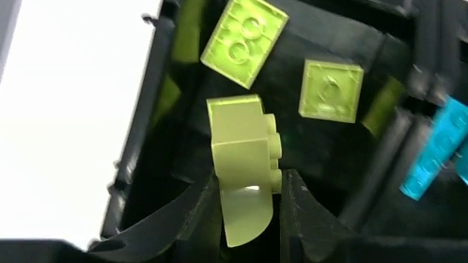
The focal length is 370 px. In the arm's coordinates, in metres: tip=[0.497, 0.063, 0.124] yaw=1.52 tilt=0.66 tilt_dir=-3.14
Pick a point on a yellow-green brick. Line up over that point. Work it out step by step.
Yellow-green brick: pixel (249, 28)
Where the gripper would land: (247, 177)
Gap right in the image ≈ -0.004 m
Gap up in the image ≈ 0.063 m
Image right, in the arm's axes = (cos(yaw), sin(yaw)) = (cos(1.52), sin(1.52)) = (0.051, 0.999)
Image up, in the arm's axes = (-sin(yaw), cos(yaw)) = (-0.999, 0.051)
Move = gap right · image right + gap up · image up = -0.004 · (0.051, 0.999) + 0.063 · (-0.999, 0.051) = (-0.063, -0.001) m
New position = tip + move = (0.497, 0.063) + (-0.063, -0.001) = (0.434, 0.062) m
Distance to move = √((-0.063)² + (-0.001)²) = 0.063 m
Lined up already (within 0.02 m)? 0.063 ≥ 0.02, so no
